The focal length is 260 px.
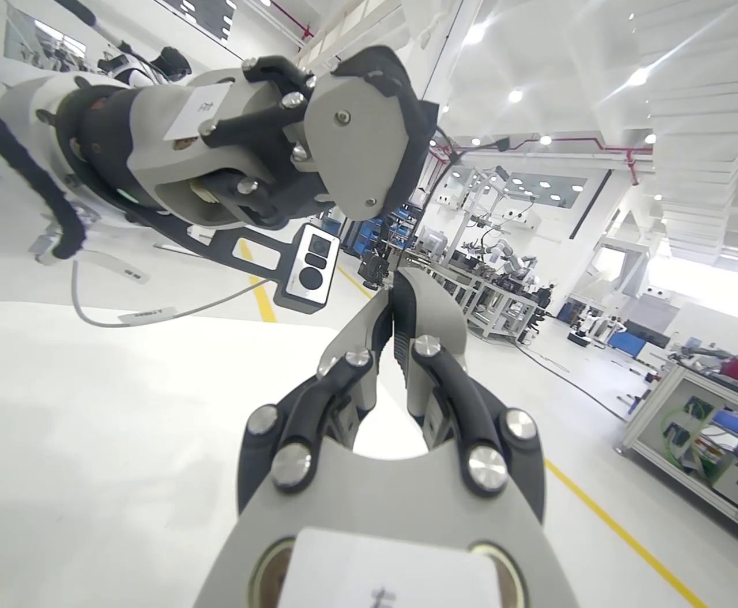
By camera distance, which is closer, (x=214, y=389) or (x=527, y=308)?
(x=214, y=389)

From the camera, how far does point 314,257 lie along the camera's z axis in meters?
0.201

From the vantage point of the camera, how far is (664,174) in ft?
15.950

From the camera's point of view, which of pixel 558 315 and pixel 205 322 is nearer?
pixel 205 322

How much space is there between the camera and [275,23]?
19.030 ft

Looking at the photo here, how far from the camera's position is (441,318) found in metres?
0.099

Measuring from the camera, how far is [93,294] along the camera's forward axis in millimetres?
1418

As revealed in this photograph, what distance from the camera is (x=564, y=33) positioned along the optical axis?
3855 millimetres

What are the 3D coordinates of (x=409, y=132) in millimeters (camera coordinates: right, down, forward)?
(7, -59, 98)

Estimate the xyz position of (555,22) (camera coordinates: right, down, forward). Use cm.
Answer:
(246.3, -393.2, 384.0)

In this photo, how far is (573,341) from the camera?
6072 mm

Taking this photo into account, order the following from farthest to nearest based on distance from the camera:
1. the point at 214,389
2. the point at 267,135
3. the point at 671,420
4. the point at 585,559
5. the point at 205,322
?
the point at 671,420 → the point at 585,559 → the point at 205,322 → the point at 214,389 → the point at 267,135

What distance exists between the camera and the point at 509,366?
10.559 ft

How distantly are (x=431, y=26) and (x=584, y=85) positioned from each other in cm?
272.7

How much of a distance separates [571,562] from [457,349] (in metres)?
1.876

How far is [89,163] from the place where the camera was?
0.118 meters

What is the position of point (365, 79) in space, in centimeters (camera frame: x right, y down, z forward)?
(-0.8, -6.7, 8.3)

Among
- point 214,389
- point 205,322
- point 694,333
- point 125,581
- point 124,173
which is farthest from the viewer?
point 694,333

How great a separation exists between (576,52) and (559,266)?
13.751 ft

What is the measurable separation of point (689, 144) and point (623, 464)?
4.963 meters

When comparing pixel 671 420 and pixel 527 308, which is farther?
pixel 527 308

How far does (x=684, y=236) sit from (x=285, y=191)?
8.528 m

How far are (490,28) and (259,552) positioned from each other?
646.4 centimetres
